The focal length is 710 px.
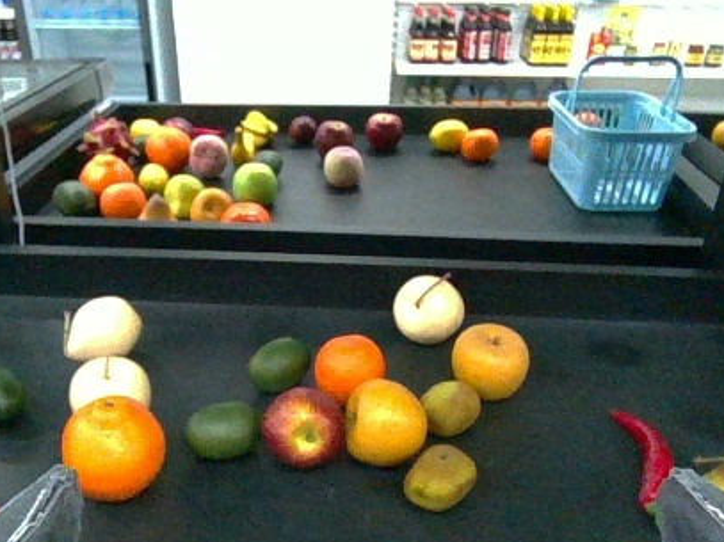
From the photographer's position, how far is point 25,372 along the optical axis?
2.771 ft

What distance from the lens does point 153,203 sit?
1255 mm

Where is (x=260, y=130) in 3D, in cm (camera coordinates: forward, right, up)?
(196.0, -27.9, 38.0)

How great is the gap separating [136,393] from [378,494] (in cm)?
27.5

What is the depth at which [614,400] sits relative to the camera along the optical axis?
2.790 feet

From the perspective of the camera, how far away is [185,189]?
1397 mm

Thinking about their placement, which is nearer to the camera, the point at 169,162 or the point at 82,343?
the point at 82,343

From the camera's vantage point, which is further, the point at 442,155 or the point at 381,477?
the point at 442,155

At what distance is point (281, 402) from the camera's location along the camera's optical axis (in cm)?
71.1

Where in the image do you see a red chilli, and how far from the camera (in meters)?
(648, 454), 0.742 meters

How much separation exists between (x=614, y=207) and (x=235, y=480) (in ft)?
3.640

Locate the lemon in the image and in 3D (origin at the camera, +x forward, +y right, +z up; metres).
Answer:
(449, 134), at (1.888, 0.220, 0.349)

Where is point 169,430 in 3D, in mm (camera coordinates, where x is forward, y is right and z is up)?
(753, -211, -176)

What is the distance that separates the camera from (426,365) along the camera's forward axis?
90.2cm

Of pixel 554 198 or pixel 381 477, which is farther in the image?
pixel 554 198

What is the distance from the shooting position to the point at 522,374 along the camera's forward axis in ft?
2.729

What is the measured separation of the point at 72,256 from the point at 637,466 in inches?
31.02

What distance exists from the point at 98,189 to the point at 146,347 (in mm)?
641

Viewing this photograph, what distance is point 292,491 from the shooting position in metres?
0.678
